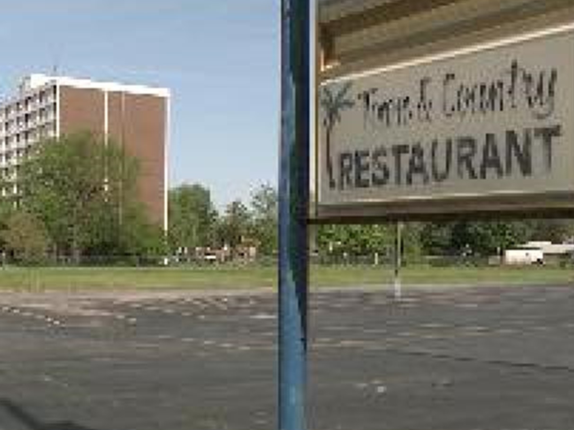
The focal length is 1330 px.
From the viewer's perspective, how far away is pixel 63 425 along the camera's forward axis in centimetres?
1161

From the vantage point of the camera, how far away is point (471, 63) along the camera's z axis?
4848mm

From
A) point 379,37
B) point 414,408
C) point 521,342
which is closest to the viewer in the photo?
point 379,37

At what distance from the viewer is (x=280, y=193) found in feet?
18.8

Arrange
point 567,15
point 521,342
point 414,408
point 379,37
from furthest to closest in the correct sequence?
1. point 521,342
2. point 414,408
3. point 379,37
4. point 567,15

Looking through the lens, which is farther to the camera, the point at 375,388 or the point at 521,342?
the point at 521,342

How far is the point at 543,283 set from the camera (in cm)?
7440

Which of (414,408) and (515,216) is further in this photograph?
(414,408)

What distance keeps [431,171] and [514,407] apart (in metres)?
8.34

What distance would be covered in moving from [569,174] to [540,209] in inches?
7.8

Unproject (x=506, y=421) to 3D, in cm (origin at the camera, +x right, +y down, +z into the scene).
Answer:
(195, 183, 1176)

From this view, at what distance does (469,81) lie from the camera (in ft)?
16.0

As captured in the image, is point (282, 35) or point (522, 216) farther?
point (282, 35)

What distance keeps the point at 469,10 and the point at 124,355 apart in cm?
1619

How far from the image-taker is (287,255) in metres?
5.79

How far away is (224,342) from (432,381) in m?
8.50

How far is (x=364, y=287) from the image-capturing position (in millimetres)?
63302

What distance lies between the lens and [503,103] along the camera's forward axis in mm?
4726

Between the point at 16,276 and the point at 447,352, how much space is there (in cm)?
6145

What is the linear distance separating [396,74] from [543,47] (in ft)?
2.76

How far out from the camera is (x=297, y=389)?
5.82 m

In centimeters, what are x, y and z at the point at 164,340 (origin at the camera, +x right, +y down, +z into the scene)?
(-225, 231, 2453)

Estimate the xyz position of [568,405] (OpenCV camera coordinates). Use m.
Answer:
(2.80, 1.89, 13.17)
